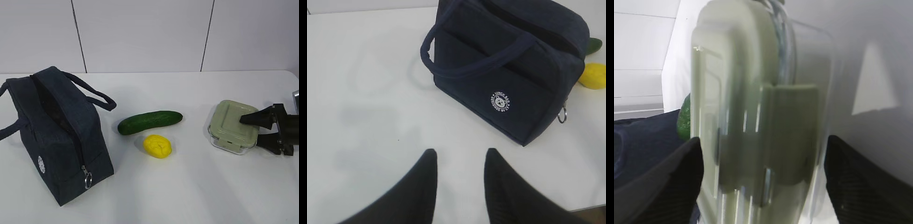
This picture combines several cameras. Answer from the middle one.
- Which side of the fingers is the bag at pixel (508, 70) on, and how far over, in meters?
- right by 0.070m
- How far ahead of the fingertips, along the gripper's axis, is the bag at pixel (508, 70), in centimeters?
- ~22.9cm
